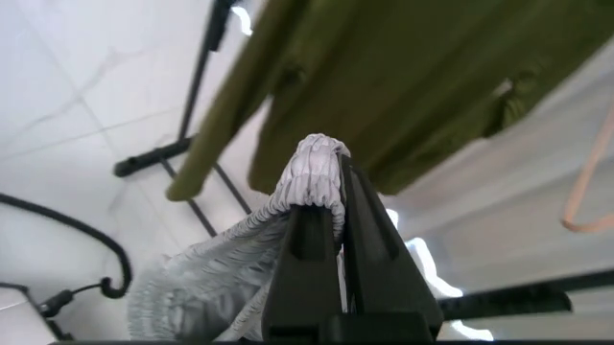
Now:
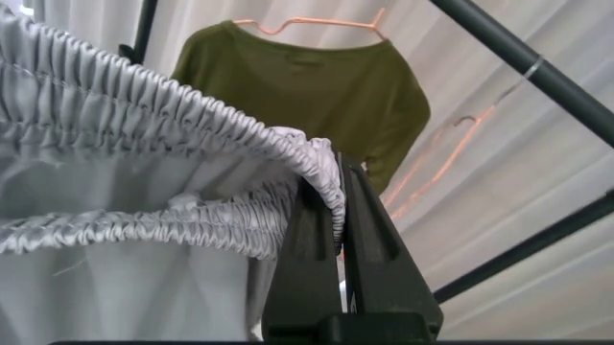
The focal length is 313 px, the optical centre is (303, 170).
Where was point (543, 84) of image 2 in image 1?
out of view
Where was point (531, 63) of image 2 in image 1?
out of view
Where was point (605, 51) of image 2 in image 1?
out of view
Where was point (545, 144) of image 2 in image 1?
out of view
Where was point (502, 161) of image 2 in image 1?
out of view
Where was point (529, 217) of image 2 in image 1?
out of view
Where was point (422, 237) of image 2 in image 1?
[525, 211]
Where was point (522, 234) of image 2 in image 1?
out of view
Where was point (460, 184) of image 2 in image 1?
[603, 156]
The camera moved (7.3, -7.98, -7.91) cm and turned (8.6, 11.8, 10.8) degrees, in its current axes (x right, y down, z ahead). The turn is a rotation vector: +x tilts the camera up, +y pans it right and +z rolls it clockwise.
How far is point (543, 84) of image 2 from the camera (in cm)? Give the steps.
Match in image 1: out of view, so can't triangulate
Depth by eye ≈ 39.0 cm
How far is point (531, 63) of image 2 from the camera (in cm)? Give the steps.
Match in image 1: out of view, so can't triangulate
Depth by eye ≈ 38.8 cm
